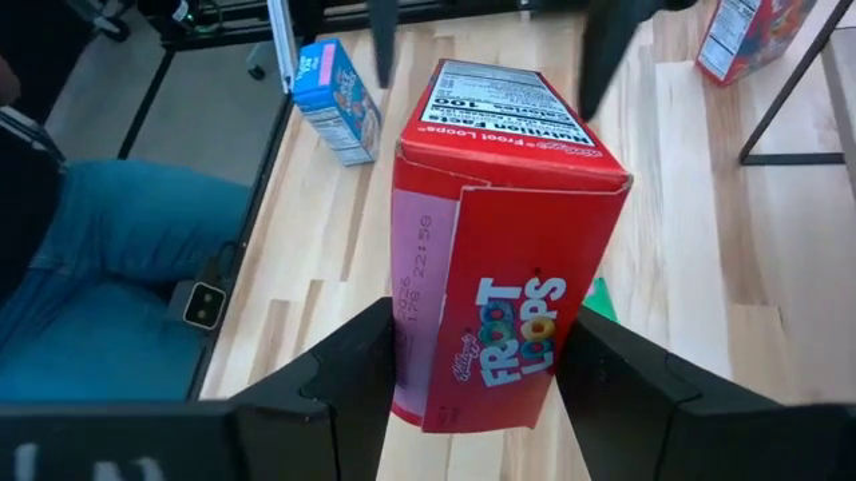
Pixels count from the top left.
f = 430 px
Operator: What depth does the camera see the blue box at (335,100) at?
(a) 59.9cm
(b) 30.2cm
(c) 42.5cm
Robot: c
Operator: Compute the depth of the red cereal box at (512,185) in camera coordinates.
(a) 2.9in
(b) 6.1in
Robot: a
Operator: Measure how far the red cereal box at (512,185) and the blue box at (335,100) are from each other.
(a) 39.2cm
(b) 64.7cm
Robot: a
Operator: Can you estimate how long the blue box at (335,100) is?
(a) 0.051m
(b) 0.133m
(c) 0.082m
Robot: b
